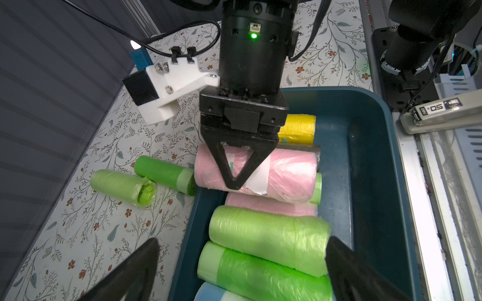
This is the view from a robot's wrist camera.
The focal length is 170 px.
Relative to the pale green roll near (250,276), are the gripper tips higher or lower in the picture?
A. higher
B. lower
A
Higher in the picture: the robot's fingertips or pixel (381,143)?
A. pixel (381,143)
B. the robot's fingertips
A
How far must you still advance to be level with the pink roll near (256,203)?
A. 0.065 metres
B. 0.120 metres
B
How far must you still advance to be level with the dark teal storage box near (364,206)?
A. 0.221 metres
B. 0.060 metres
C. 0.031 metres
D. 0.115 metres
D
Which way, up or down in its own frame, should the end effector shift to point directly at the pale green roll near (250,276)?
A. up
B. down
B
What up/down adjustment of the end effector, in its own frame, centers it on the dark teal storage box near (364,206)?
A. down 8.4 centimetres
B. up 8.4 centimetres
A
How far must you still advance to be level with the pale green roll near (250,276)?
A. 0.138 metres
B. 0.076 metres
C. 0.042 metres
C
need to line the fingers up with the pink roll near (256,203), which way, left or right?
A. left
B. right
B
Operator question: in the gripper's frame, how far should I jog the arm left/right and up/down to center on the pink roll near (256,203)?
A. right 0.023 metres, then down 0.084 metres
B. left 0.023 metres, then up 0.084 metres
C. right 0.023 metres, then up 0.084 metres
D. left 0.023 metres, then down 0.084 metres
A
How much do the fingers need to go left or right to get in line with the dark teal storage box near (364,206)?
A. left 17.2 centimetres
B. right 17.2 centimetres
B
